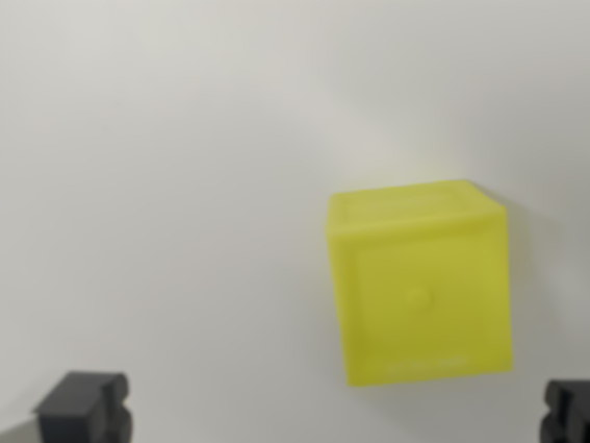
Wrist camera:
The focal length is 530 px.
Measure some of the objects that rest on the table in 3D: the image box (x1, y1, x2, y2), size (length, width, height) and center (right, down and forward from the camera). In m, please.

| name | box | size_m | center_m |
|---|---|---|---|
| yellow cube | [327, 180, 512, 386] | [0.059, 0.055, 0.048] | [0.043, 0.019, 0.189] |

